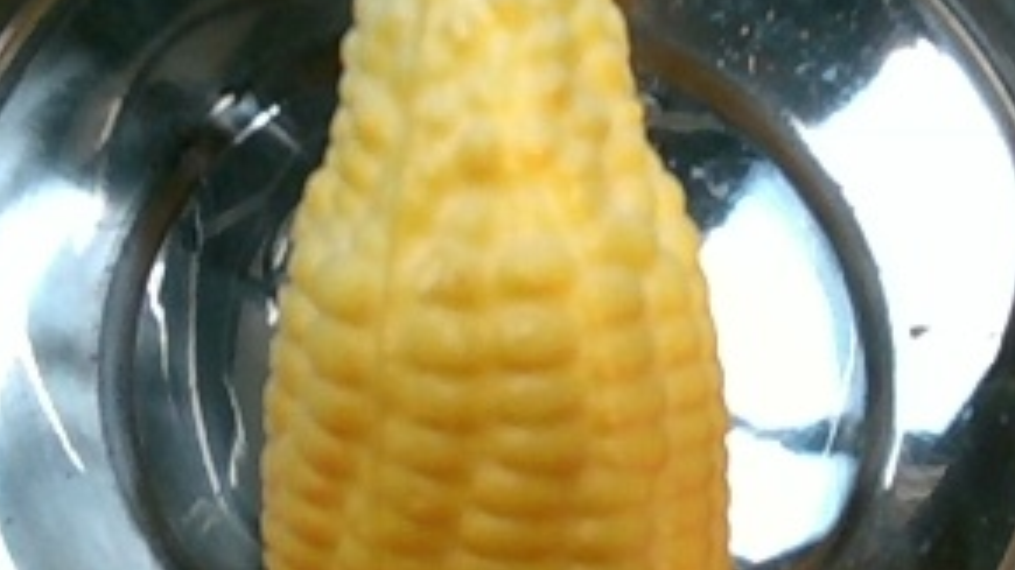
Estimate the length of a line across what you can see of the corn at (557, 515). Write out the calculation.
Physical size ≈ 4.1 cm
Endpoints: (264, 515), (726, 515)
Apparent size = 726 - 264 = 462 px
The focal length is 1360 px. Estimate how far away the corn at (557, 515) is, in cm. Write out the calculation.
Depth = focal length · physical size / apparent size = 1360 · 4.1 / 462 = 12.1 cm
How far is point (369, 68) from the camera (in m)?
0.11
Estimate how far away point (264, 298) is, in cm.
19.7
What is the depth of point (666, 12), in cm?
21.6
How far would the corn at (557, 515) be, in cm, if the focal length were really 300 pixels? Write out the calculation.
Depth = focal length · physical size / apparent size = 300 · 4.1 / 462 = 2.7 cm
